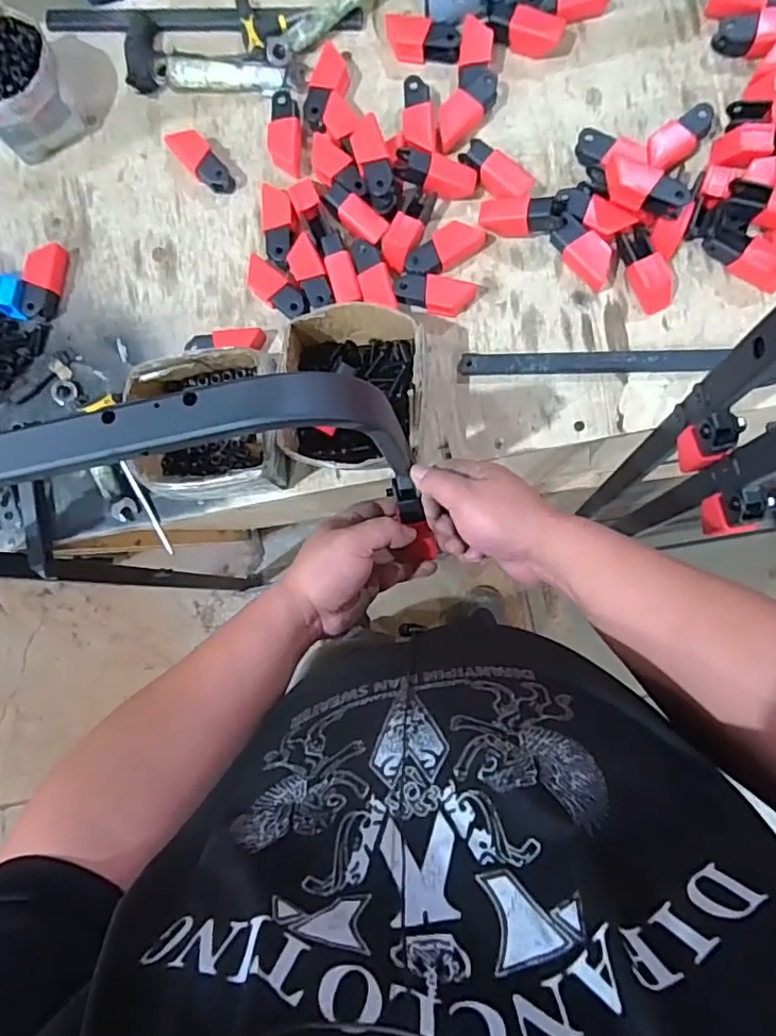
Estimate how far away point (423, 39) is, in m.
0.647
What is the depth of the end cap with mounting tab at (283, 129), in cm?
66.9
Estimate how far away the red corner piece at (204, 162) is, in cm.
67.8
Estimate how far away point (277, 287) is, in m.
0.667
